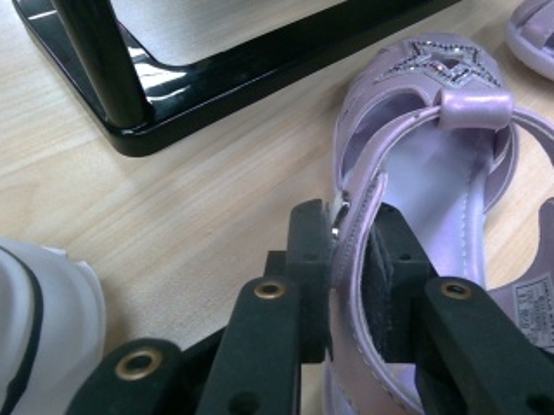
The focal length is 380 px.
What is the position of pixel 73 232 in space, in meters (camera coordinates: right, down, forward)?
(-0.077, 0.010, 0.149)

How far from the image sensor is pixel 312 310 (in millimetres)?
78

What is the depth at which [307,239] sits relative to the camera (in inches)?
3.36

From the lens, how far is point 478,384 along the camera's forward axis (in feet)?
0.161

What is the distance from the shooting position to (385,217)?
92 millimetres

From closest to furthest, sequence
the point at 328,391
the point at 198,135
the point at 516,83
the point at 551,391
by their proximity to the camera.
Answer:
the point at 551,391, the point at 328,391, the point at 198,135, the point at 516,83

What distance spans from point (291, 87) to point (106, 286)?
0.127 metres

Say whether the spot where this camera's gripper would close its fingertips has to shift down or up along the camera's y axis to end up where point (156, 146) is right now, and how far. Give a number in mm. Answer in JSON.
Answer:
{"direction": "up", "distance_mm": 34}

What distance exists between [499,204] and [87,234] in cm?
17.1

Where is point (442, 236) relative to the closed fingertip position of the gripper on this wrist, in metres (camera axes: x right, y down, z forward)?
(0.042, 0.003, 0.020)

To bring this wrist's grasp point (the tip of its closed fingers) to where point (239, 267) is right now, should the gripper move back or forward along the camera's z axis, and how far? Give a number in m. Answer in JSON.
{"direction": "forward", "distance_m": 0.030}

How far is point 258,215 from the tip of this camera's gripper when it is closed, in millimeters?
50

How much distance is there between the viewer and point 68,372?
10.0 centimetres

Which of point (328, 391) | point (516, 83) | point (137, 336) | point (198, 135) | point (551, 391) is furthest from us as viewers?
point (516, 83)

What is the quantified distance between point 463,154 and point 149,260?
0.409ft

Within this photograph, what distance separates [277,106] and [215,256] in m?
0.085

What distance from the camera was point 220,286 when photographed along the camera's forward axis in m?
0.139

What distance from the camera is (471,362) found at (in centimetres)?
5.2

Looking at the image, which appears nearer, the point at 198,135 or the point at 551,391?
the point at 551,391

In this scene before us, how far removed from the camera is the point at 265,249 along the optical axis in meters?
0.146

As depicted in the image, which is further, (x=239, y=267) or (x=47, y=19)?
(x=47, y=19)

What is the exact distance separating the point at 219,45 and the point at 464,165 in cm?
14.5

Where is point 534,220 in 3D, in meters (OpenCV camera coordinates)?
(0.112, 0.006, 0.154)

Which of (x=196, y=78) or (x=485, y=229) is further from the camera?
(x=196, y=78)

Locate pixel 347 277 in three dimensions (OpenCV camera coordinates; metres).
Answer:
(0.016, 0.016, 0.084)

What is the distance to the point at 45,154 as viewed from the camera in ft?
0.551

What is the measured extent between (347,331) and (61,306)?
0.250ft
